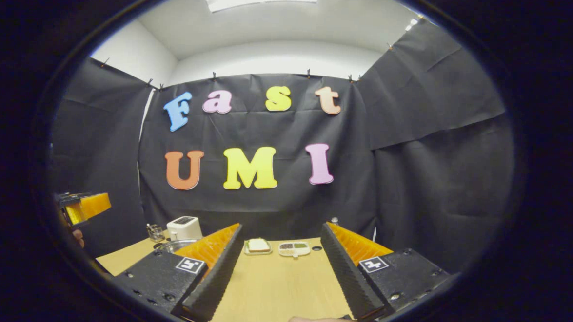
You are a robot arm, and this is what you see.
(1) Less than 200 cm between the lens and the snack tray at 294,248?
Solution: Yes.
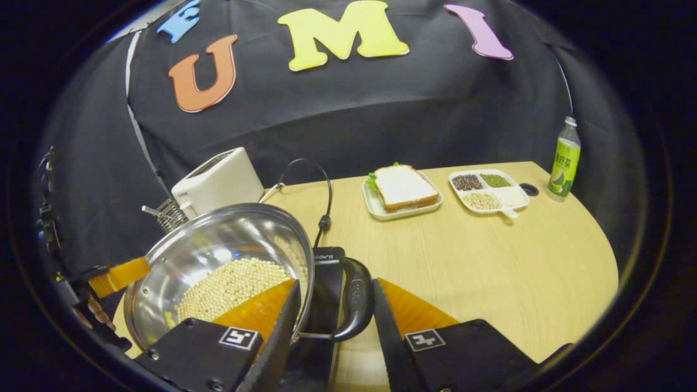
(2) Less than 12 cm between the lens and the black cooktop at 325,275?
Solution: No.
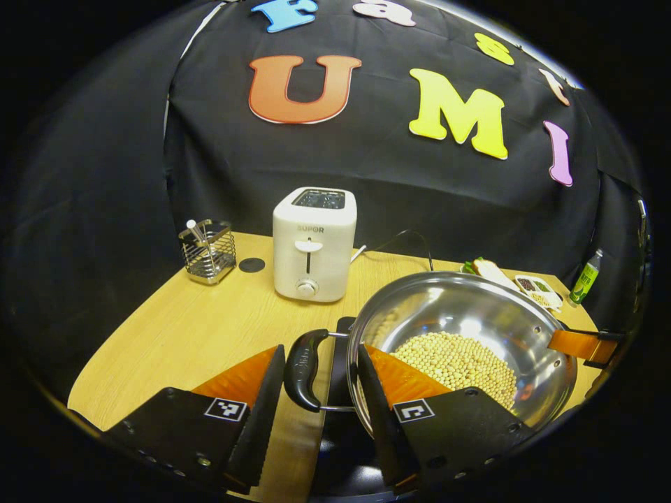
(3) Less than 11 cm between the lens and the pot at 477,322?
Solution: No.
